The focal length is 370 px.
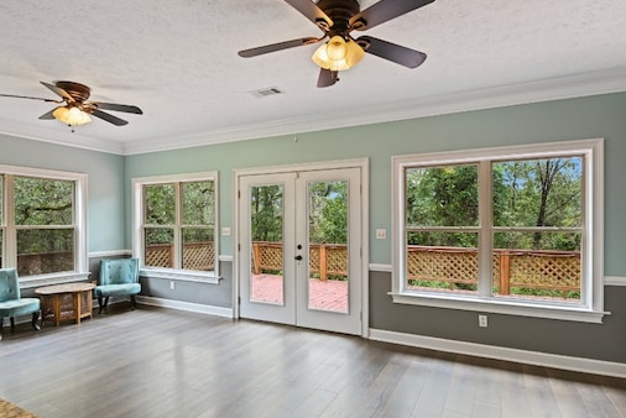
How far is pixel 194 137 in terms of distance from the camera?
18.6 feet

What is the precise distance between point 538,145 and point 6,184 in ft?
21.1

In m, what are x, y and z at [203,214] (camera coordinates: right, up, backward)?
(-1.68, -0.09, -5.74)

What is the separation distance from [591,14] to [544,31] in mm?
282

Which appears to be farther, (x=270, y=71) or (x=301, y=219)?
(x=301, y=219)

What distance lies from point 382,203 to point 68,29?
3.22 meters

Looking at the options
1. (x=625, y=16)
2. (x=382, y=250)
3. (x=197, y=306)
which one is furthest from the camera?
(x=197, y=306)

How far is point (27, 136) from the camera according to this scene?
5190 millimetres

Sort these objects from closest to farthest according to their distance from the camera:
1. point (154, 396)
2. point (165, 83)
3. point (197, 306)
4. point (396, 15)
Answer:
point (396, 15), point (154, 396), point (165, 83), point (197, 306)

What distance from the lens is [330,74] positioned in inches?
105

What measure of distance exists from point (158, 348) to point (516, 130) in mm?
4419

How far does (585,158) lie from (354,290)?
2747 mm

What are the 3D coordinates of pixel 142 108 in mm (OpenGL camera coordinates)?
(-1979, 1172, -4398)

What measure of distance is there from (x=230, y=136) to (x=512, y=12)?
3912 mm

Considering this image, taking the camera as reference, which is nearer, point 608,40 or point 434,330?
point 608,40

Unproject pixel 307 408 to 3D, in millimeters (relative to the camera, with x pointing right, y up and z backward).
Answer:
(-38, -1501, -2706)

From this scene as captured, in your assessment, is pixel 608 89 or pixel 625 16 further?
pixel 608 89

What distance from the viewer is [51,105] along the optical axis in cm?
434

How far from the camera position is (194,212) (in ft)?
19.1

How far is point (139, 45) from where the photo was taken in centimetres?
284

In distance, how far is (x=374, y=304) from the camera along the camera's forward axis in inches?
169

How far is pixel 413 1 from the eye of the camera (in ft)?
5.90

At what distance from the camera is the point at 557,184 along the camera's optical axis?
357 centimetres
